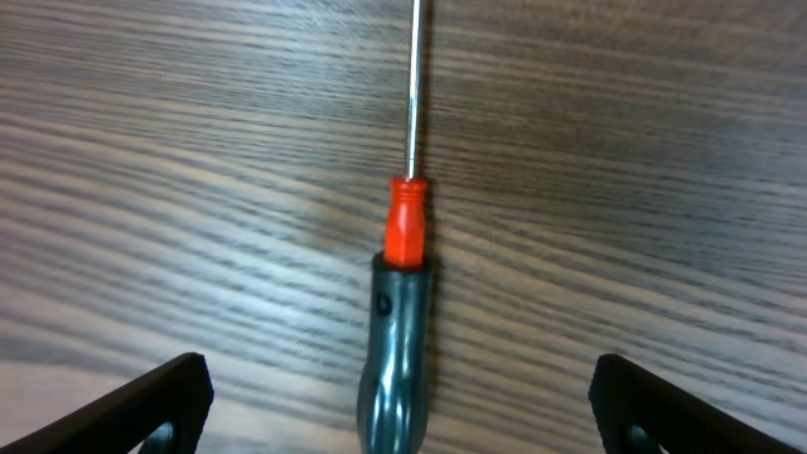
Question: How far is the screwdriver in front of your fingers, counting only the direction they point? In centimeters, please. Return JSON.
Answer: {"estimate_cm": 1.6}

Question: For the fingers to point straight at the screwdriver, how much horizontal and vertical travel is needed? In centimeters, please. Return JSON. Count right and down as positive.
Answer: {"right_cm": -0.2, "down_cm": 2.2}

